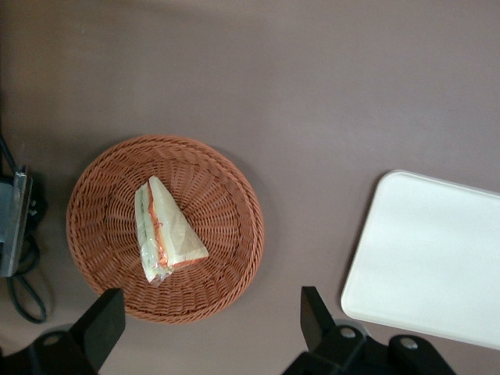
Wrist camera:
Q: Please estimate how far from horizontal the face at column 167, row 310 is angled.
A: approx. 56 degrees
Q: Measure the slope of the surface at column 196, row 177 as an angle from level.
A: approx. 7 degrees
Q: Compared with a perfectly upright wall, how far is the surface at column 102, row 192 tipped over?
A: approx. 28 degrees
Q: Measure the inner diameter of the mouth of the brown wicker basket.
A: approx. 10.7 in
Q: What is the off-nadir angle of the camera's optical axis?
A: approx. 11 degrees
